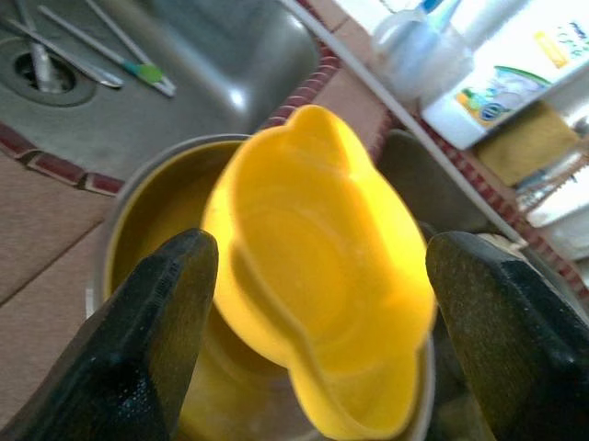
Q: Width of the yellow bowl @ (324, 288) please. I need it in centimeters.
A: 11.9 centimeters
